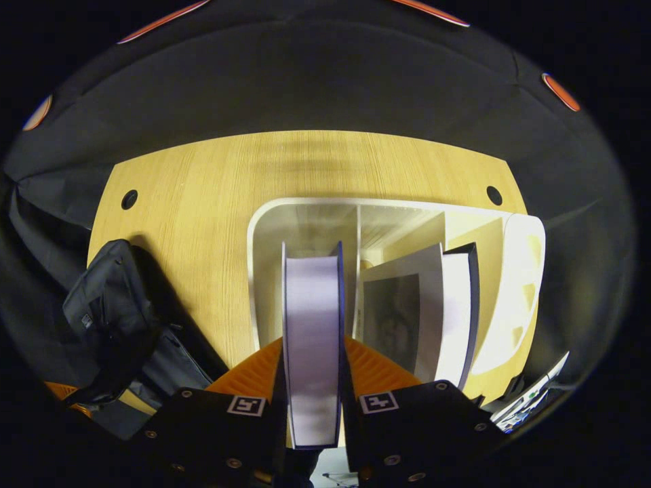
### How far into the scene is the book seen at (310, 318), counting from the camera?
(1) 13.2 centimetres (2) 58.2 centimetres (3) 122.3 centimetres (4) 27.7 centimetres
(1)

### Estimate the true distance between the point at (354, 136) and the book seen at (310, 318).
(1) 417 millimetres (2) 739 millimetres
(1)

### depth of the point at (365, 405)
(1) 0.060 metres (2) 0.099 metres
(1)

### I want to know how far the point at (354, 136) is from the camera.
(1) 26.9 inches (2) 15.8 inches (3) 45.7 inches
(2)

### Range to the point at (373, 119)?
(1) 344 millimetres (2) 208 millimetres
(1)

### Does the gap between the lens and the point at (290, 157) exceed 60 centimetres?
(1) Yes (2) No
(2)

